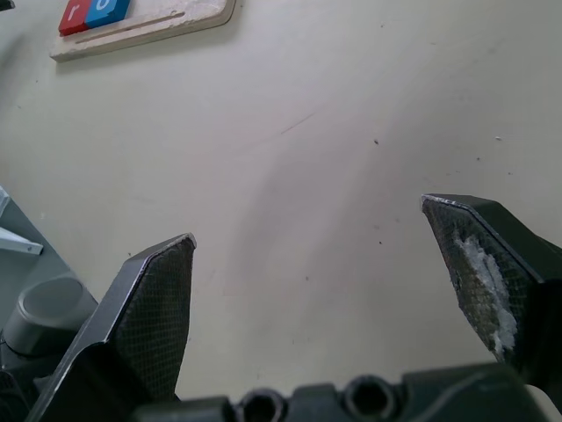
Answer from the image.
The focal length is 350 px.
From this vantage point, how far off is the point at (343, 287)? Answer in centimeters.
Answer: 13.0cm or so.
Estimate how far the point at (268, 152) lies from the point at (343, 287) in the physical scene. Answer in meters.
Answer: roughly 0.071m
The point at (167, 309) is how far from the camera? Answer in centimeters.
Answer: Close to 7.8cm.
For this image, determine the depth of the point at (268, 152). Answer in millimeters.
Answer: Looks like 162mm.
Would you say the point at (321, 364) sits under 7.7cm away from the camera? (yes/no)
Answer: No
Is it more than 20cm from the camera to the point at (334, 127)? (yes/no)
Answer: No
